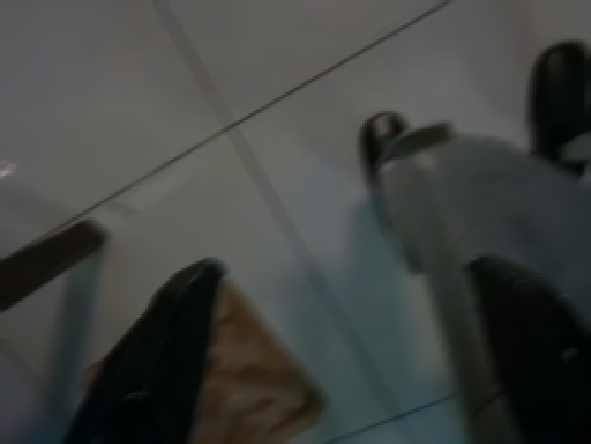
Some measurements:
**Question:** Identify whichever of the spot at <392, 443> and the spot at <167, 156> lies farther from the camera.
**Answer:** the spot at <392, 443>

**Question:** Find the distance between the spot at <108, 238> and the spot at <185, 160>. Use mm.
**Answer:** 182 mm

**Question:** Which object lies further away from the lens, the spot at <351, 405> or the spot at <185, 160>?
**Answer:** the spot at <351, 405>

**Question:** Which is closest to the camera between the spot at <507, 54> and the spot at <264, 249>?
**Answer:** the spot at <507, 54>

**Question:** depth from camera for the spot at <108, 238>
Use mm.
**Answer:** 669 mm

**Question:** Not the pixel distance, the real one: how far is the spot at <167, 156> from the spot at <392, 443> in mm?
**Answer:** 649 mm

